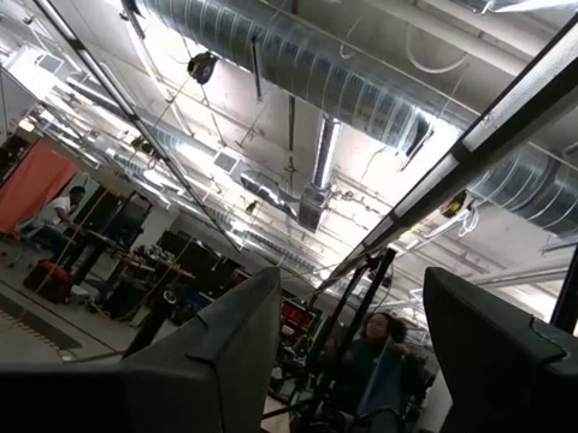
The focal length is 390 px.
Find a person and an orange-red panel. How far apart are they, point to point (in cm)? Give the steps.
Person: pixel (60, 211), depth ≈ 522.2 cm
Orange-red panel: pixel (23, 187), depth ≈ 518.6 cm
Offset in the image plane ≈ 58.2 cm
Depth offset = 522.2 - 518.6 = 3.6 cm
Distance = √(offset in the image plane² + depth offset²) = √(58.2² + 3.6²) = 58.3 cm
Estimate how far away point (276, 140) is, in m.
4.462
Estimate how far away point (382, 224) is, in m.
3.160
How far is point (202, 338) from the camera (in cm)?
6.6
